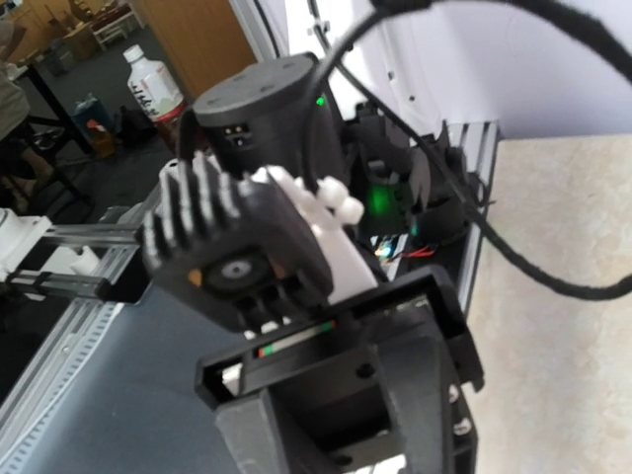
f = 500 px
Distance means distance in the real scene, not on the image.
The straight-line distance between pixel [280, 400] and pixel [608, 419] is 12.9 in.
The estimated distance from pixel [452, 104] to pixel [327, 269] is 24.5 in.
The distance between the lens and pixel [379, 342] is 6.1 in.
